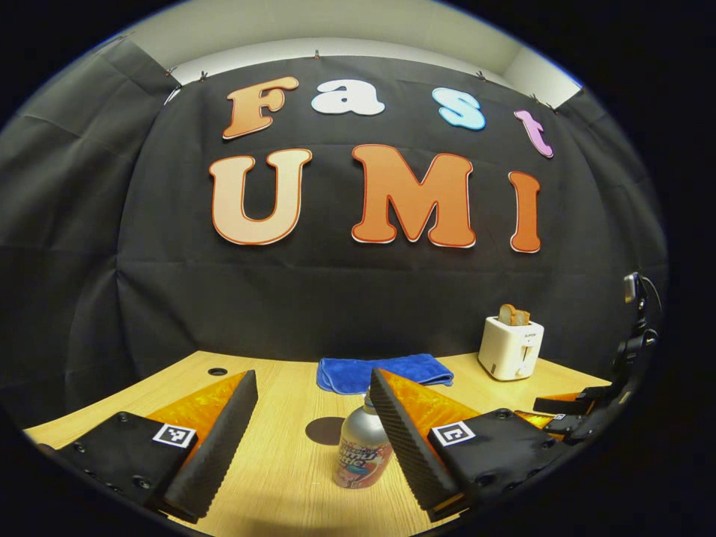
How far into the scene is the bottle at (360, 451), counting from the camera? The bottle at (360, 451) lies at roughly 163 mm from the camera.
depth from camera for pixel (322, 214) Along the camera's viewing axis, pixel (322, 214) is 582 mm out.
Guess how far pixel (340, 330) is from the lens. Along the camera's viewing axis, pixel (340, 330) is 616 mm out.
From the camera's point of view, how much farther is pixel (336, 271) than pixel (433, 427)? The camera's distance to pixel (336, 271) is greater than its distance to pixel (433, 427) by 528 mm.
